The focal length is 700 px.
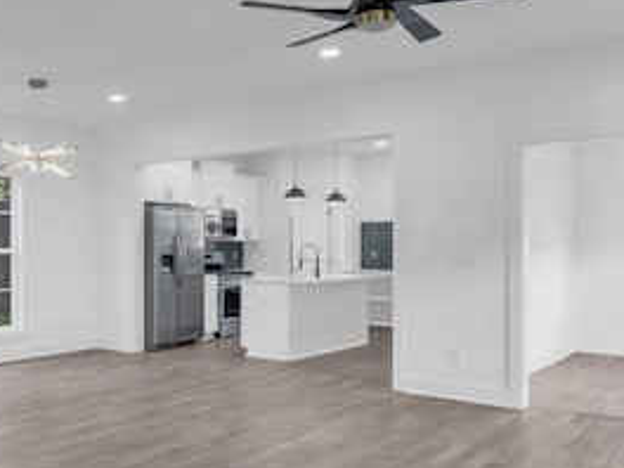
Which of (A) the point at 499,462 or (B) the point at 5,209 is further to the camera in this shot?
(B) the point at 5,209

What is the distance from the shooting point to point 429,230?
20.9ft

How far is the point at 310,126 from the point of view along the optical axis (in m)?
6.94

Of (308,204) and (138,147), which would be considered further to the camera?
(308,204)

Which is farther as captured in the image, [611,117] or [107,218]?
[107,218]

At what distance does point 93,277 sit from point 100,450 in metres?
4.54

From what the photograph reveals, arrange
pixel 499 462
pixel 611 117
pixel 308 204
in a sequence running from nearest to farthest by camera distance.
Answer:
pixel 499 462 → pixel 611 117 → pixel 308 204

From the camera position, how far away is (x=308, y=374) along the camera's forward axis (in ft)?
23.4

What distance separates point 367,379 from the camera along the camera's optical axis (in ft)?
22.9

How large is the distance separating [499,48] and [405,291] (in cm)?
213

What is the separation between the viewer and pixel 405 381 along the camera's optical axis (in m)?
6.43

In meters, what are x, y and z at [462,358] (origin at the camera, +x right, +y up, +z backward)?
(1.20, -1.05, -6.20)

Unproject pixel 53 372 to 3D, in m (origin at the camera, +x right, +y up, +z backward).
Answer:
(-2.71, -1.45, -6.87)

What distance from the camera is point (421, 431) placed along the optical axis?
5155mm

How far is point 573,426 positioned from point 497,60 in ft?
9.47

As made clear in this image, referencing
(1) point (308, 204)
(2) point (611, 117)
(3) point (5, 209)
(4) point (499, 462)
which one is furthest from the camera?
(1) point (308, 204)

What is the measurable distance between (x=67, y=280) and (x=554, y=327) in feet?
18.5

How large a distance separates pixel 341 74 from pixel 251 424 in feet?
10.4

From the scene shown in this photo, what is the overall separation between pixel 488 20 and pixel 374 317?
6959 millimetres

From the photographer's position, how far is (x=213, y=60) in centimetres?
572

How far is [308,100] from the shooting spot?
696 cm

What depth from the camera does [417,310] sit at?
639cm

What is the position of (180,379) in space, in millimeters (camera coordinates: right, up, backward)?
(-1317, -1442, -6733)
